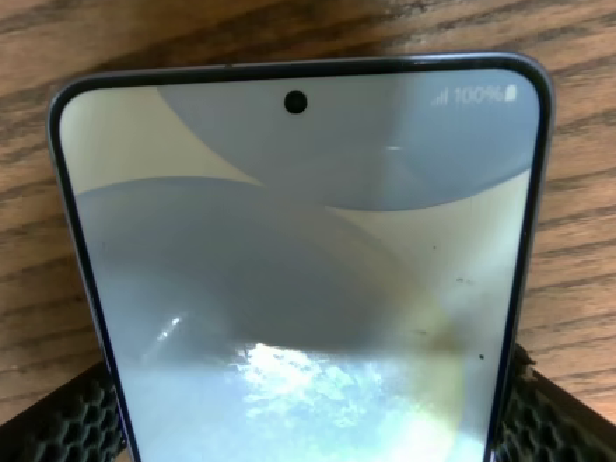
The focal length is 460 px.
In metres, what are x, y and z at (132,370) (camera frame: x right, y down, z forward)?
(-0.033, 0.026, 0.084)

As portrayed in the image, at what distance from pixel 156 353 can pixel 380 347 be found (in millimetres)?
41

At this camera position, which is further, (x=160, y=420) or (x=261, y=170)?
(x=160, y=420)

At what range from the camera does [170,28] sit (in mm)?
68

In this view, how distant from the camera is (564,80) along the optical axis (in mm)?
74

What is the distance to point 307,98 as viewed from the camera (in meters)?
0.064

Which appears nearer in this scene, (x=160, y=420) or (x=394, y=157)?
(x=394, y=157)

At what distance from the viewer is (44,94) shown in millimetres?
72

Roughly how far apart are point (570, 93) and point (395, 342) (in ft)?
0.166

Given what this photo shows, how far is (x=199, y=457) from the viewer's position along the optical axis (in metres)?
0.093

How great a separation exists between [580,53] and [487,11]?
0.055 feet

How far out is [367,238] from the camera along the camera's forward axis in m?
0.073

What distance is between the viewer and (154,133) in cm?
6.6

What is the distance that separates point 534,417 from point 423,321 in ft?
0.075

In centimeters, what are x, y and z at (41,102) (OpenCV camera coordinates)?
(-4.3, -2.1, 7.2)

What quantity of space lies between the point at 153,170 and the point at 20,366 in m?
0.058

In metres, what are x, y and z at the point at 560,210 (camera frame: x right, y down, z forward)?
(0.046, -0.004, 0.084)

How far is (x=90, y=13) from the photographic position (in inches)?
2.64

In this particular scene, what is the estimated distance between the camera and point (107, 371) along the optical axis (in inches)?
3.39
